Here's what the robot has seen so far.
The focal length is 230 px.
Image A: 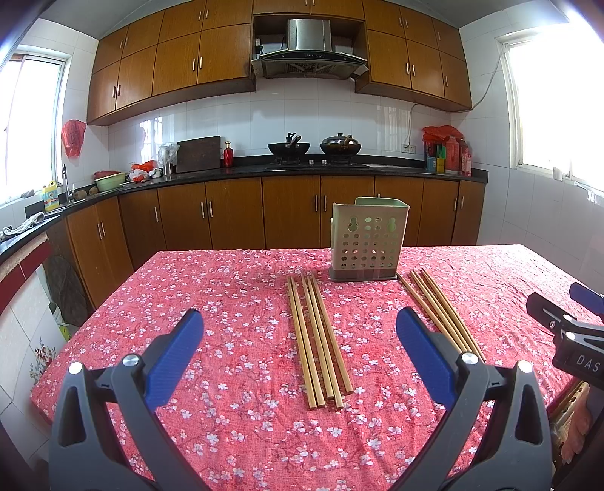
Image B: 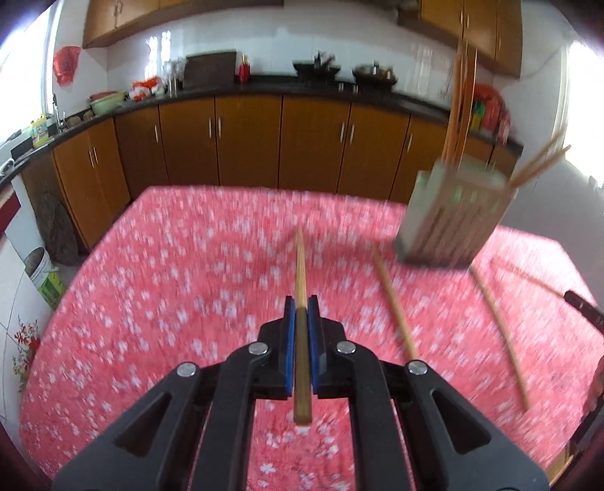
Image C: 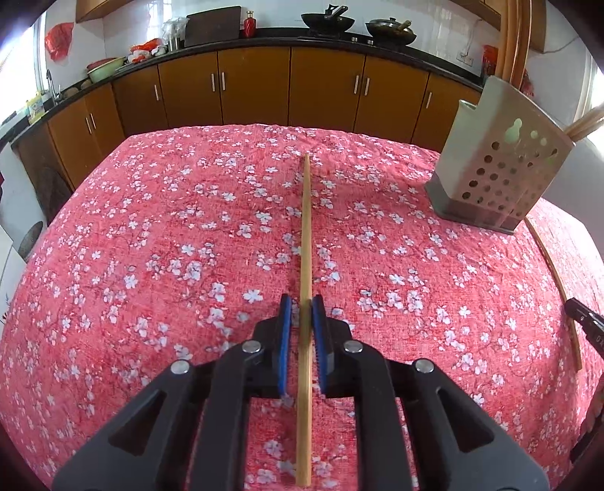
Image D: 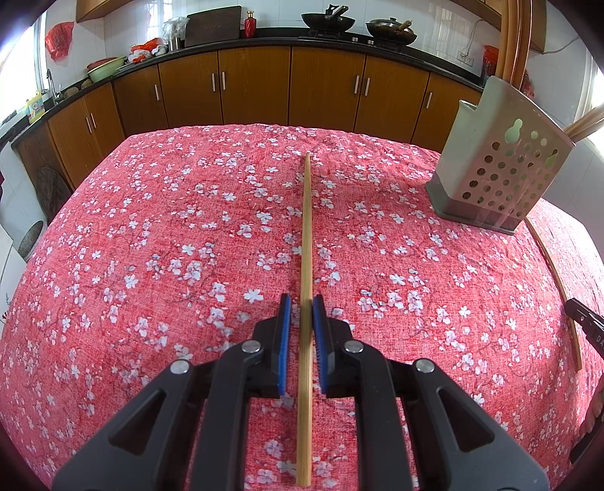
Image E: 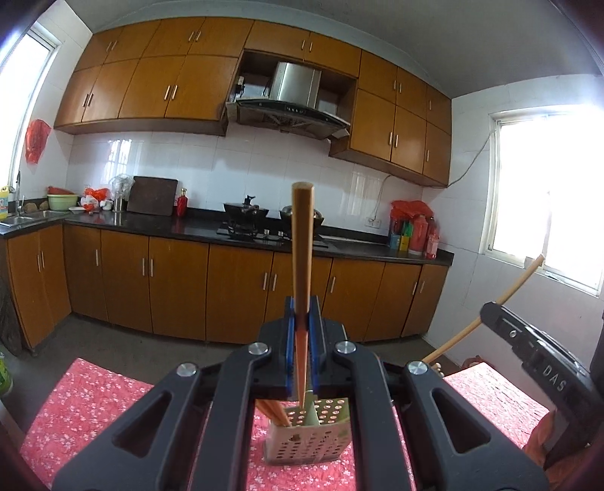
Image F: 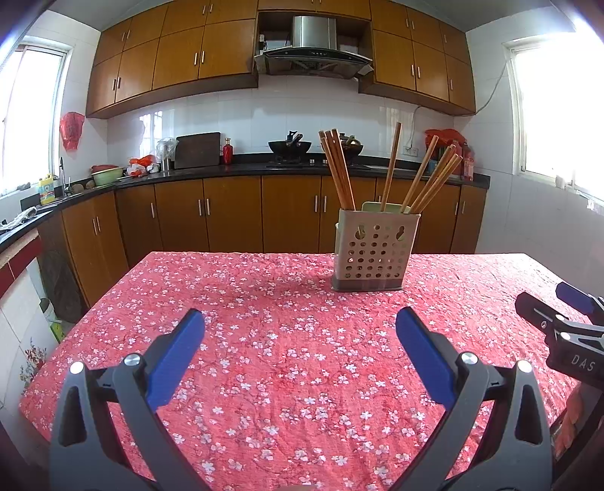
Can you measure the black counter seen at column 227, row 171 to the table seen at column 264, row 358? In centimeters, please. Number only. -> 133.6
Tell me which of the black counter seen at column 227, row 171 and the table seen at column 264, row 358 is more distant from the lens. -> black counter
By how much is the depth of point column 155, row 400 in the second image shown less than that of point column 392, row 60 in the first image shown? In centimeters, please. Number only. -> 125.2
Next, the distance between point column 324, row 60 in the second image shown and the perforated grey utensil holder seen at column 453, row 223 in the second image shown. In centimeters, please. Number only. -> 130.6
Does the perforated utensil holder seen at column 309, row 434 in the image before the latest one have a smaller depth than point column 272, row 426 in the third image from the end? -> no
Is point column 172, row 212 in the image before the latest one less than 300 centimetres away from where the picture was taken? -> yes
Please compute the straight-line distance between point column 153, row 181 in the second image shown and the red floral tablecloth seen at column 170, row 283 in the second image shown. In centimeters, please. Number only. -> 146.8
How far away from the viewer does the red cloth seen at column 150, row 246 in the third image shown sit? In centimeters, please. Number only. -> 14.6
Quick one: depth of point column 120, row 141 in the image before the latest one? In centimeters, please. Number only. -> 137.2
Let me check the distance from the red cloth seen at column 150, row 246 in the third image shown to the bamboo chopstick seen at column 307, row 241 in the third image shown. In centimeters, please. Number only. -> 11.6
